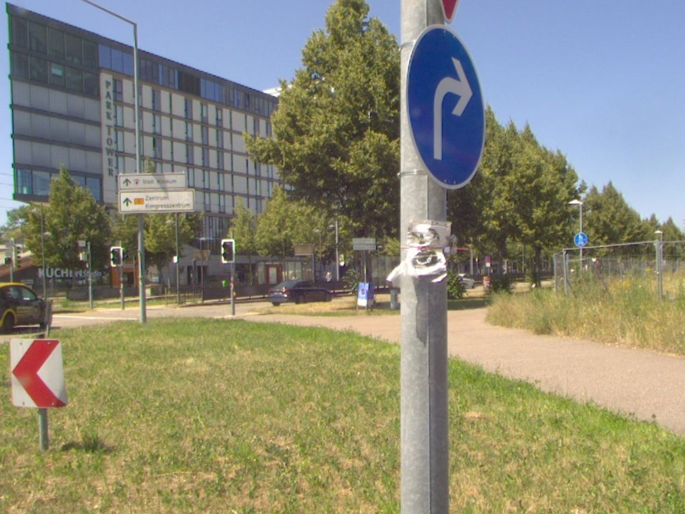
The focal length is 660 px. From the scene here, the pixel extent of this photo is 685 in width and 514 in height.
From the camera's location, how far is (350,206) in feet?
92.1

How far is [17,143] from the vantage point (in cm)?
6959

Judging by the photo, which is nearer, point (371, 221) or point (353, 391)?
point (353, 391)

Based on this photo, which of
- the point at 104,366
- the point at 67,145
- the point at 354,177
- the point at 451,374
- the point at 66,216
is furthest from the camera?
the point at 67,145

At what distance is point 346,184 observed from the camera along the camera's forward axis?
100ft

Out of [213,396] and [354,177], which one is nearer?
[213,396]

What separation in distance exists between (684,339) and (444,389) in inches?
223

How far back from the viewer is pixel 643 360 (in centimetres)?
1053

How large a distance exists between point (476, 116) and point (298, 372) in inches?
287

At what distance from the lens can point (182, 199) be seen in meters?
21.9

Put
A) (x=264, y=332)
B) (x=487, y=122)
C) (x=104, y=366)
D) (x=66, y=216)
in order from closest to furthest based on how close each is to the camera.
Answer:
(x=487, y=122), (x=104, y=366), (x=264, y=332), (x=66, y=216)

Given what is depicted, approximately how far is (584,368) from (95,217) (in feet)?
179

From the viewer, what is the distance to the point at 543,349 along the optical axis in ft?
41.2

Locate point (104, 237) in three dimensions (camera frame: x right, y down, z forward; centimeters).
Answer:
(-2080, -161, 5849)

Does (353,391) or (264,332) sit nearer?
(353,391)

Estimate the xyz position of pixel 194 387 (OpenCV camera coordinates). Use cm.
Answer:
(-185, 157, 832)

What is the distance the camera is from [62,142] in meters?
73.8

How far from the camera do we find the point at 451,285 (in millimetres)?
39865

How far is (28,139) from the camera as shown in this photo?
70486 mm

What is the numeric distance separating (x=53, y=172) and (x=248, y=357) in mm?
68743

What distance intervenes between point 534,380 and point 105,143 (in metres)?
77.6

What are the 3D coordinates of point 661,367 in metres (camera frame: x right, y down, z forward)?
(4.77, 1.58, 9.81)

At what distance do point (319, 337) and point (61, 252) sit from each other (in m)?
47.7
